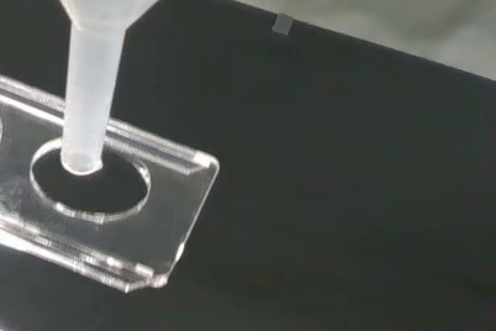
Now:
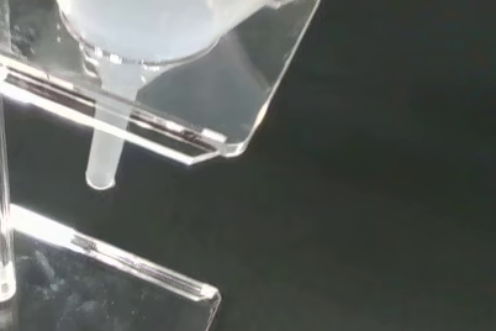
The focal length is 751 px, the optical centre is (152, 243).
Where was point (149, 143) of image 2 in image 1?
[96, 276]
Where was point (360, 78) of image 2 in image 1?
[259, 208]
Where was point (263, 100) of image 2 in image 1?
[179, 244]
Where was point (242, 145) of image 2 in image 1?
[165, 276]
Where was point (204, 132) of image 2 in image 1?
[137, 267]
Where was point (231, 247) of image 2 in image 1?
out of view
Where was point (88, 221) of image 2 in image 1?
[28, 330]
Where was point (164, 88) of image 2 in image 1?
[108, 232]
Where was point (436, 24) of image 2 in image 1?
[320, 164]
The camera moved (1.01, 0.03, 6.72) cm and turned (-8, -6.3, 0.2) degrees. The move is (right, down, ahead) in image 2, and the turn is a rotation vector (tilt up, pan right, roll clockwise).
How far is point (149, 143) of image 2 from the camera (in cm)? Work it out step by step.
In image 1: (96, 276)
Lens distortion: small
With the camera's turn undone = (96, 276) rotated by (8, 6.3, -0.2) degrees = (179, 171)
Disparity in x = 179 - 149 = 30 px
Pixels from centre = 179 - 152 = 27 px
Depth = (focal length * move right - pixels from centre * move ahead) / disparity = (751 * 1.01 - 27 * 6.72) / 30 = (758.51 - 181.44) / 30 = 577.07 / 30 = 19.2 cm
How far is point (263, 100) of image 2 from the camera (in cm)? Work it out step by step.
In image 1: (179, 244)
Lens distortion: small
With the camera's turn undone = (179, 244) rotated by (8, 6.3, -0.2) degrees = (263, 138)
Disparity in y = 138 - 100 = 38 px
Pixels from centre = 138 - 243 = -105 px
Depth = (focal length * move down - pixels from centre * move ahead) / disparity = (751 * 0.03 - (-105) * 6.72) / 38 = (22.53 - (-705.6)) / 38 = 728.13 / 38 = 19.2 cm
